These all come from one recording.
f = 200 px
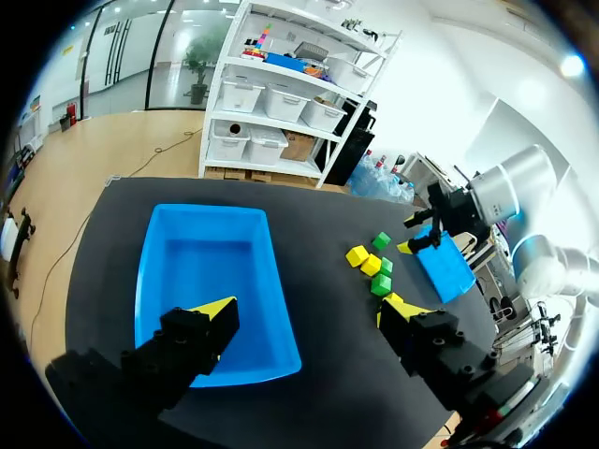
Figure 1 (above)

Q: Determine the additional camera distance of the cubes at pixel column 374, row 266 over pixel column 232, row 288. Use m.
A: Looks like 0.11 m.
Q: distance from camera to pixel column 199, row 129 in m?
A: Approximately 1.79 m.
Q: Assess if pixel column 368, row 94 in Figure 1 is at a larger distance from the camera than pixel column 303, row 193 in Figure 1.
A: yep
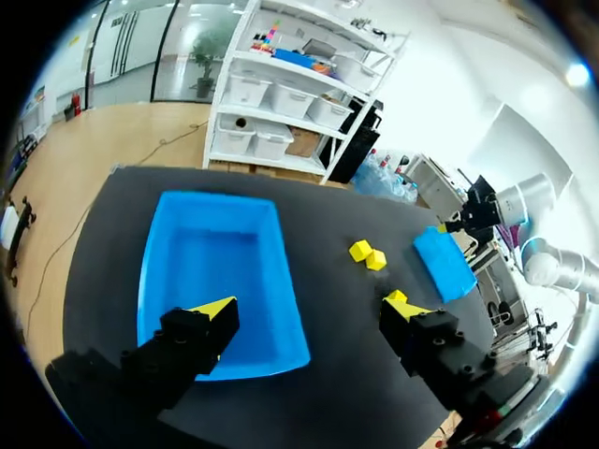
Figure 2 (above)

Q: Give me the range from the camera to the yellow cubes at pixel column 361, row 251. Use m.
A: Approximately 0.38 m.
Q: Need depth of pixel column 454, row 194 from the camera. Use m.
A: Roughly 2.08 m from the viewpoint.
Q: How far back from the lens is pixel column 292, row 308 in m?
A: Looks like 0.20 m.
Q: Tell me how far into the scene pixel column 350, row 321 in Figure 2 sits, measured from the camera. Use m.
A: It's about 0.29 m away.
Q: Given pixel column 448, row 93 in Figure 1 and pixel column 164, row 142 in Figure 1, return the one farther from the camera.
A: The more distant is pixel column 448, row 93 in Figure 1.
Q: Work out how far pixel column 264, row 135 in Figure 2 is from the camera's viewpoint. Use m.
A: It's roughly 1.32 m from the lens.
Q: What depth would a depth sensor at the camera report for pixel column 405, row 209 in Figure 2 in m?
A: About 0.68 m.
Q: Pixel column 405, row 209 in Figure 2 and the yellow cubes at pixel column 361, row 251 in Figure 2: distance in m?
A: Around 0.42 m.
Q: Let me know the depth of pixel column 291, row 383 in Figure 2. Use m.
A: Depth: 0.20 m.
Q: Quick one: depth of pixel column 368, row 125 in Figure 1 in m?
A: Around 1.64 m.
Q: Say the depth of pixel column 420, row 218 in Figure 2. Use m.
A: Close to 0.70 m.
